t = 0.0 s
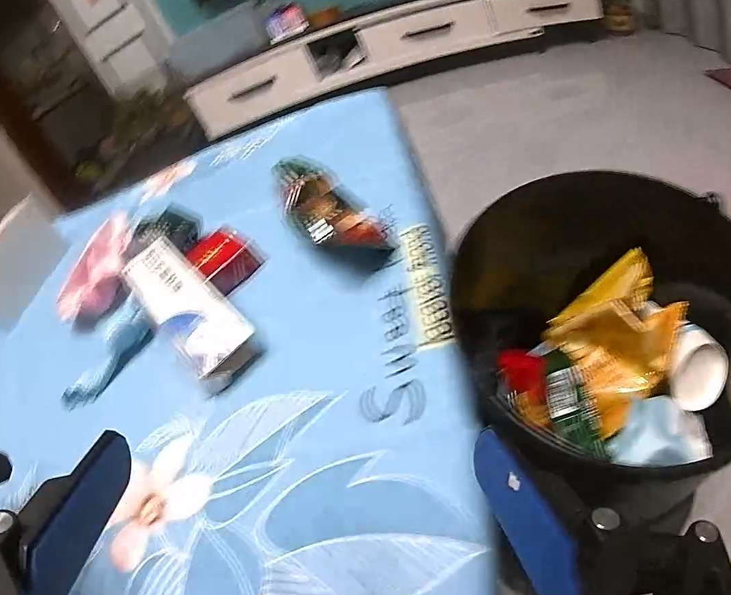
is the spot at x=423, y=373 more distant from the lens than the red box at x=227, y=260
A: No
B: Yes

A

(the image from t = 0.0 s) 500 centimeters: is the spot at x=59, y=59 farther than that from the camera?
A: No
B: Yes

A

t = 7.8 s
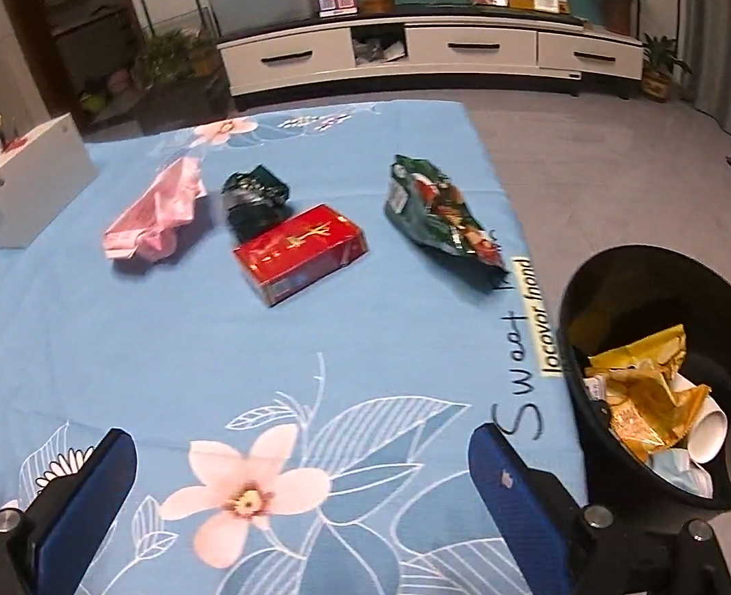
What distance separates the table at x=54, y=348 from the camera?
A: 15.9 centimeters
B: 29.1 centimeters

B

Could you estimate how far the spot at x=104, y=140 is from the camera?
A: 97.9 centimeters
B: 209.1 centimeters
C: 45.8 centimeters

B

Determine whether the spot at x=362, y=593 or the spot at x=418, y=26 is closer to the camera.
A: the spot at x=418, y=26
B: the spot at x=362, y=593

B

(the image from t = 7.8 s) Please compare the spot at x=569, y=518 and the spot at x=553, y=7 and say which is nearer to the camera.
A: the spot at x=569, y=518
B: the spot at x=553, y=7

A

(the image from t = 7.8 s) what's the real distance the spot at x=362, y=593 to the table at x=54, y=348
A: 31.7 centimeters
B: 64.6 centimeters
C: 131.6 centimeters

A

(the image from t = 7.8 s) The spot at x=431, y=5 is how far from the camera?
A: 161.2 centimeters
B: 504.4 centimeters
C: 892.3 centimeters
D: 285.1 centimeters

A

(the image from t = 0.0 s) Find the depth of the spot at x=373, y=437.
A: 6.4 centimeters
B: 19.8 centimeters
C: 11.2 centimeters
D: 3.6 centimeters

B

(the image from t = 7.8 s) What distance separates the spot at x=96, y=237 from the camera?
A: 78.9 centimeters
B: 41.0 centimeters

B

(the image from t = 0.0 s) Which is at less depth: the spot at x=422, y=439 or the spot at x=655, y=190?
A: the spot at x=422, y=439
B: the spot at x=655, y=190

A

